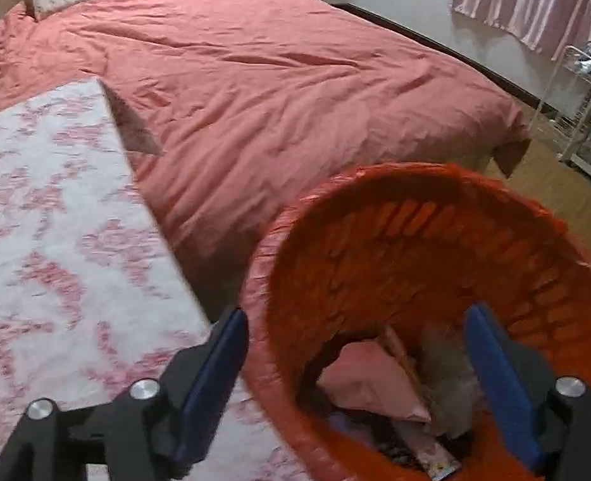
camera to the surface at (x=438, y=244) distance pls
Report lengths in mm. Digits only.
347

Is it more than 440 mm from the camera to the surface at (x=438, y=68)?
yes

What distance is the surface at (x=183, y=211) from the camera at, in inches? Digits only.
23.8

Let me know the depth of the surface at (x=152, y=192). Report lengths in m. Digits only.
0.606

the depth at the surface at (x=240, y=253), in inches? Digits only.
24.7

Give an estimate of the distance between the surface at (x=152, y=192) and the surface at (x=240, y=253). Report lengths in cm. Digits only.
17.7

